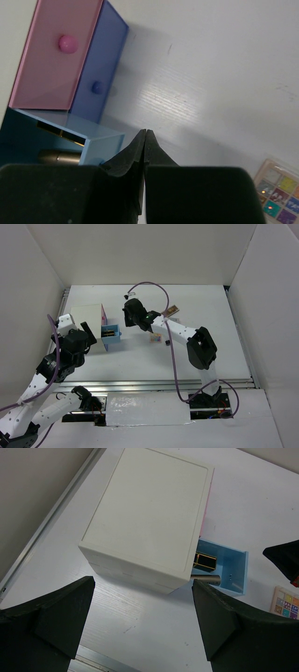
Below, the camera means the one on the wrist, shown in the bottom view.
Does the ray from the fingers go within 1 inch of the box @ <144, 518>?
no

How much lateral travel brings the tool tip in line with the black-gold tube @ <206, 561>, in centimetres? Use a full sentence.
The left/right gap between the gripper fingers and the black-gold tube @ <206, 561> measures 10.9 centimetres to the right.

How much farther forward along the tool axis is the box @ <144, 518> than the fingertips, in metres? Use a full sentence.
To be level with the box @ <144, 518>, the gripper must still advance 0.151 metres.

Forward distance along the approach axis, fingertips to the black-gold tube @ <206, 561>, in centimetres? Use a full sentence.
The gripper's remaining advance to be level with the black-gold tube @ <206, 561> is 13.3 centimetres.

